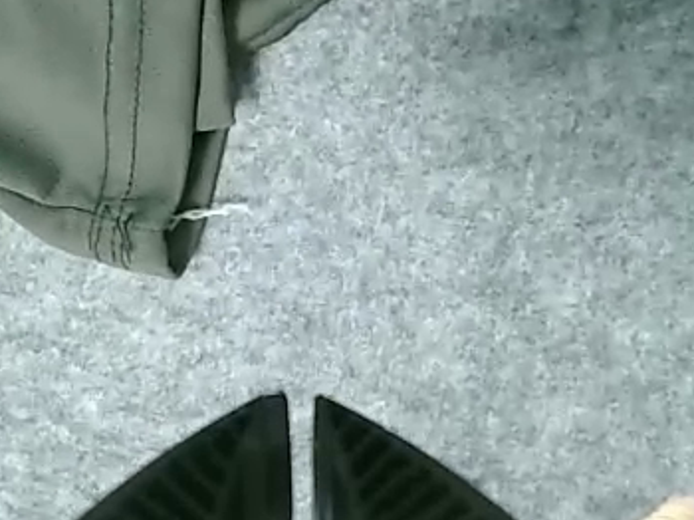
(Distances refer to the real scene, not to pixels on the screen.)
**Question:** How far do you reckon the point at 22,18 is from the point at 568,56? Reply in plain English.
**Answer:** Roughly 11.6 cm.

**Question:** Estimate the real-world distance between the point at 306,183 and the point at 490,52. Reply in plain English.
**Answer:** Just about 5.3 cm.

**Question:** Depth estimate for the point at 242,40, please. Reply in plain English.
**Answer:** The depth is 19.5 cm.

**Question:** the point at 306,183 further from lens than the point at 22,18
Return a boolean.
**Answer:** true

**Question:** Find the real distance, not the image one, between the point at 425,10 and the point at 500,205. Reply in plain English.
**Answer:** That's roughly 4.8 cm.

